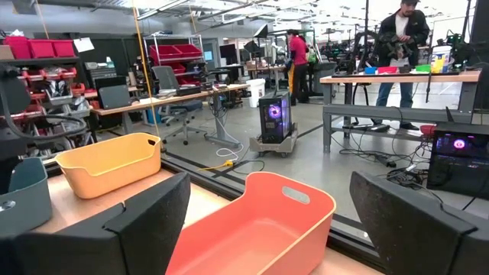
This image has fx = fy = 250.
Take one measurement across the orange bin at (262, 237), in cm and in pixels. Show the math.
True span ≈ 16.3 cm
Edge pixels: (194, 223), (330, 223)
Apparent span = 330 − 194 = 136 px
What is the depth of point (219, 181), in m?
0.494
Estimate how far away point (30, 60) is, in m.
1.641
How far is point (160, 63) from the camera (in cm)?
381.2
